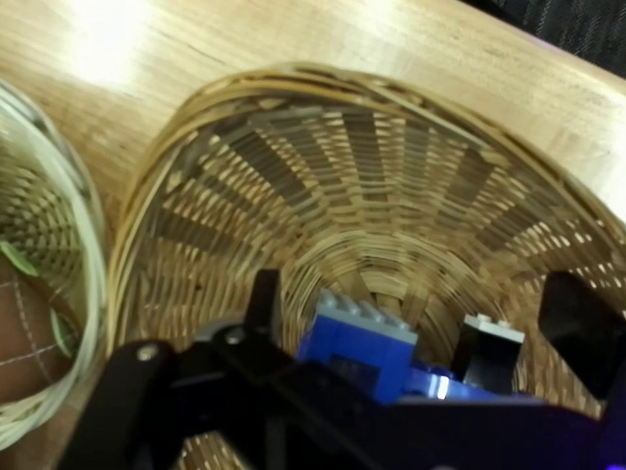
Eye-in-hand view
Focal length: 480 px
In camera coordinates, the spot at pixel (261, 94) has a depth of 13.1cm.
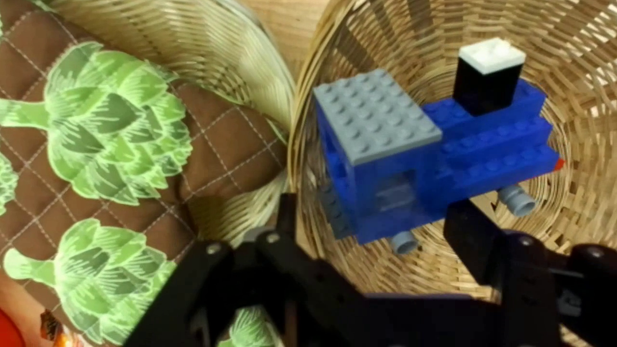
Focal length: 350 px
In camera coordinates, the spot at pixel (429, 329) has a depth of 8.4cm.
